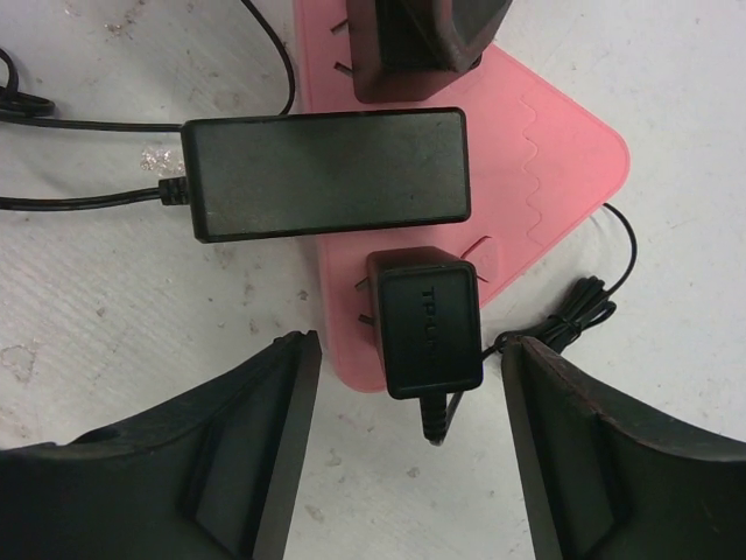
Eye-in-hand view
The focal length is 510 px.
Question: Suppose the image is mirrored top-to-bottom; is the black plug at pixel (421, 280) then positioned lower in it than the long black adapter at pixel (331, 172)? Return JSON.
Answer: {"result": "no"}

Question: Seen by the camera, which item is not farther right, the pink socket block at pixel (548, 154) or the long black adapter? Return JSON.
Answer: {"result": "the long black adapter"}

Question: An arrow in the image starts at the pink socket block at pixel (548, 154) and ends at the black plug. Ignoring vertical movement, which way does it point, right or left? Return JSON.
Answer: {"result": "left"}

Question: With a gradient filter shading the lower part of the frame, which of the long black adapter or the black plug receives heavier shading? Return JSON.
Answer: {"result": "the black plug"}

